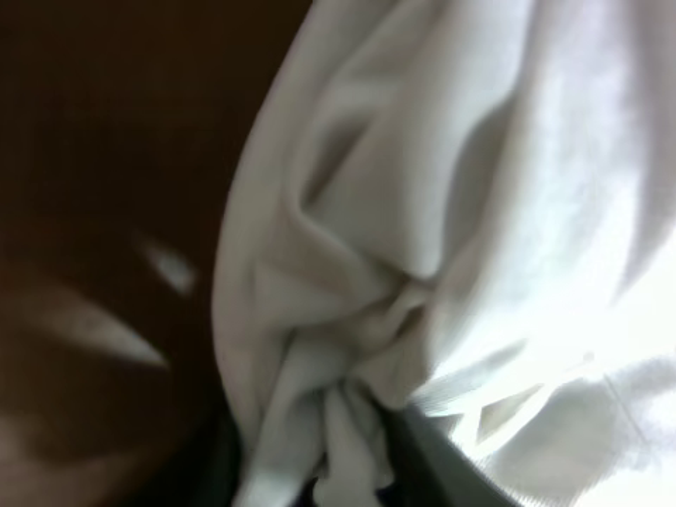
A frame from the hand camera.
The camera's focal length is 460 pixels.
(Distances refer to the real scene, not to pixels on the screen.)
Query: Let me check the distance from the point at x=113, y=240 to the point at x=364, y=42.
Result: 57 mm.
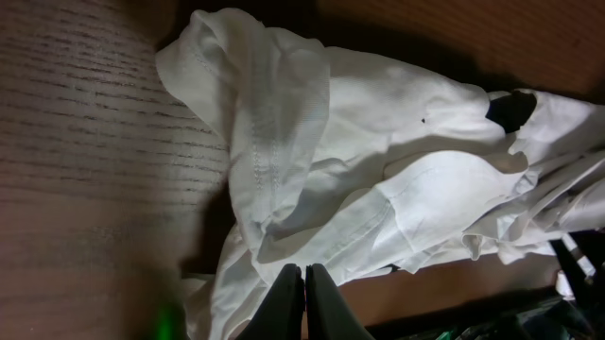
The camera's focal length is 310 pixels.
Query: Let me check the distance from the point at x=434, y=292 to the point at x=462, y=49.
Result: 315 mm.
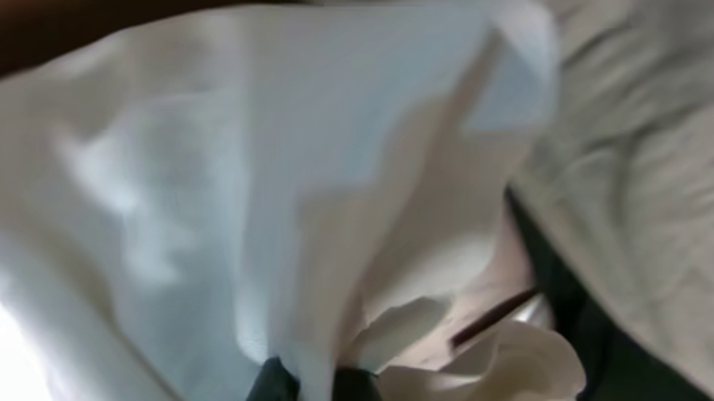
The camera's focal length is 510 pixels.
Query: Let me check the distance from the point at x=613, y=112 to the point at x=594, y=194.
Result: 30 mm.
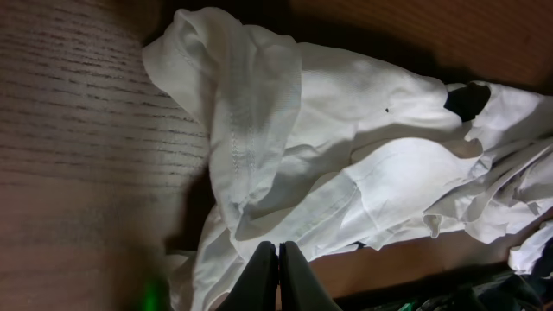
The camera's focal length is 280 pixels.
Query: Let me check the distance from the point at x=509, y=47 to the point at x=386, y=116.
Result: 120 mm.
